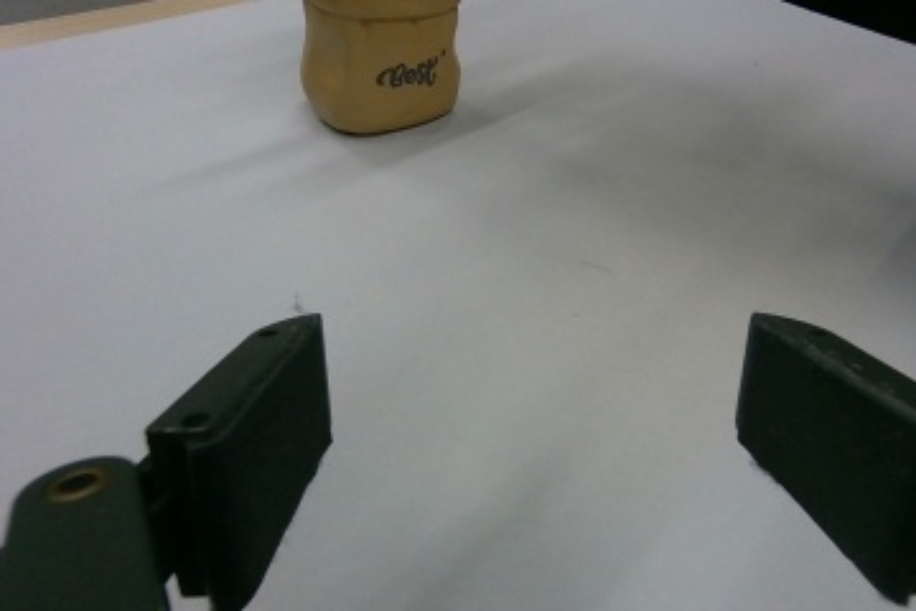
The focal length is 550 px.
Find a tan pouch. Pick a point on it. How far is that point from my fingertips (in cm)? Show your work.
Where the fingertips would meet: pixel (538, 342), depth ≈ 11.4 cm
Tan pouch: pixel (380, 70), depth ≈ 26.6 cm
Ahead = object depth - fingertip depth = 26.6 - 11.4 = 15.2 cm
Right of the fingertips ≈ -6.3 cm
Down from the fingertips ≈ -12.1 cm
Total distance = sqrt(ahead^2 + right^2 + down^2) = sqrt(15.2^2 + (-6.3)^2 + (-12.1)^2) = 20.4 cm
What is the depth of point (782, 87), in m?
0.38
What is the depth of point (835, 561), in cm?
16.0
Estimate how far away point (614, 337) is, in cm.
21.2
